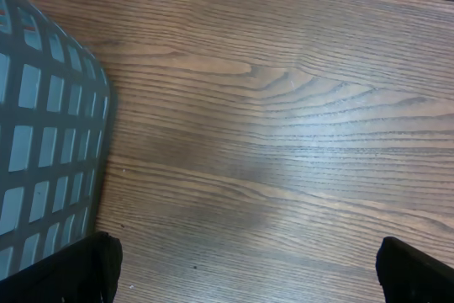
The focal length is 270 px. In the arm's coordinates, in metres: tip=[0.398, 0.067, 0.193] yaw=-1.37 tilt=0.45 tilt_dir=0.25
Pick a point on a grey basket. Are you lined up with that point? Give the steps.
Grey basket: pixel (25, 125)
Going straight down, the gripper lands at: (248, 183)
Gap right in the picture ≈ -0.126 m
Gap up in the picture ≈ 0.048 m
Picture right, in the arm's axes = (cos(yaw), sin(yaw)) = (cos(-1.37), sin(-1.37)) = (0.199, -0.980)
Picture up, in the arm's axes = (-sin(yaw), cos(yaw)) = (0.980, 0.199)
Move = gap right · picture right + gap up · picture up = -0.126 · (0.199, -0.980) + 0.048 · (0.980, 0.199) = (0.022, 0.133) m
Goal = tip + move = (0.398, 0.067) + (0.022, 0.133) = (0.420, 0.200) m
Length of the move = √(0.022² + 0.133²) = 0.135 m
Lined up (within 0.02 m)? 0.135 ≥ 0.02, so no
